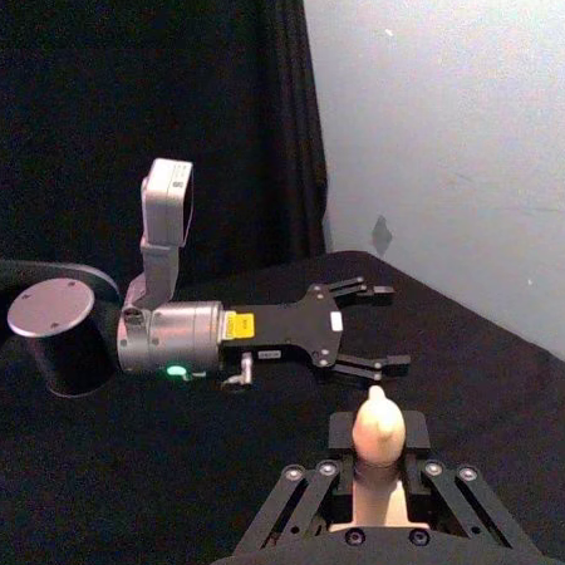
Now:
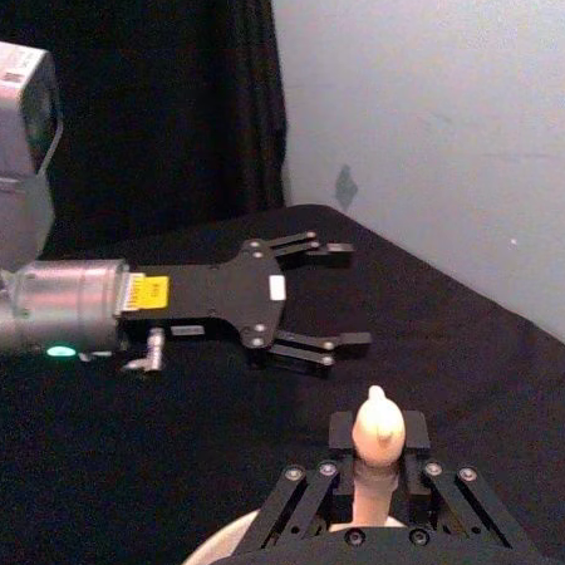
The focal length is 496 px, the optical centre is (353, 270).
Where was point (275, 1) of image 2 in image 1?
[317, 76]
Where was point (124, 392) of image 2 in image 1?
[205, 410]
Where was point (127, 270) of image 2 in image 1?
[223, 309]
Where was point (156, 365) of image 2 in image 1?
[248, 380]
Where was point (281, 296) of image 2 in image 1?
[340, 328]
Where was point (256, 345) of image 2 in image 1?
[323, 365]
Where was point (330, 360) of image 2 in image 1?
[379, 377]
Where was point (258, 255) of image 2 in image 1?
[320, 296]
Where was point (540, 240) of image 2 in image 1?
[551, 280]
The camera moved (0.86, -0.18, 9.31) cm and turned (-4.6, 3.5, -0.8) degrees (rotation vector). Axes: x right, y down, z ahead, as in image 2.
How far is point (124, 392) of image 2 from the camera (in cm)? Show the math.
Match in image 1: (205, 410)
Lens distortion: small
Corrected for the turn = (205, 410) rotated by (4.6, -3.5, 0.8) degrees = (173, 368)
Parallax in x = 173 - 124 = 49 px
Pixels from centre = 173 - 353 = -180 px
Depth = (focal length * move right - pixels from centre * move ahead) / parallax = (496 * 0.86 - (-180) * 9.31) / 49 = (426.56 - (-1675.8)) / 49 = 2102.36 / 49 = 42.9 cm
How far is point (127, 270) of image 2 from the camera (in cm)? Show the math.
Match in image 1: (223, 309)
Lens distortion: small
Corrected for the turn = (223, 309) rotated by (4.6, -3.5, 0.8) degrees = (190, 267)
Parallax in x = 190 - 127 = 63 px
Pixels from centre = 190 - 353 = -163 px
Depth = (focal length * move right - pixels from centre * move ahead) / parallax = (496 * 0.86 - (-163) * 9.31) / 63 = (426.56 - (-1517.53)) / 63 = 1944.09 / 63 = 30.9 cm
